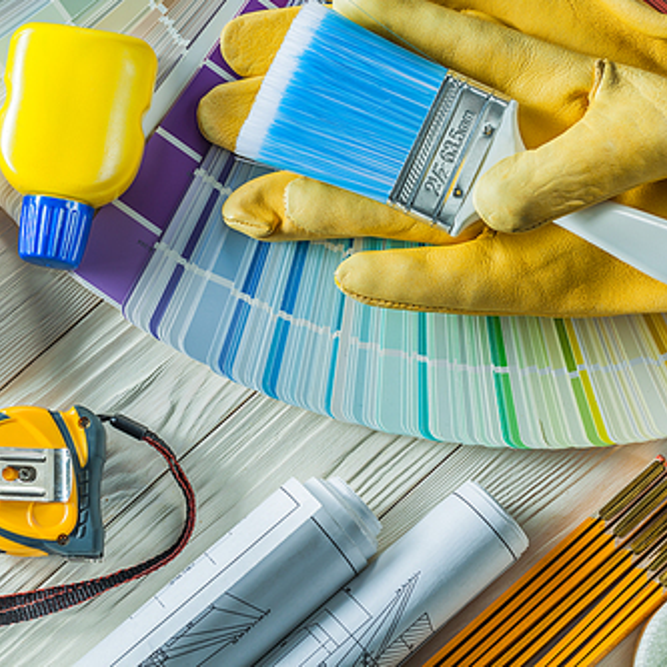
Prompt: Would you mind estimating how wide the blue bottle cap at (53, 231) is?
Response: Approximately 48 mm.

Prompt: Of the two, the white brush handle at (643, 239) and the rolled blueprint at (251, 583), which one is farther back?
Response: I think the rolled blueprint.

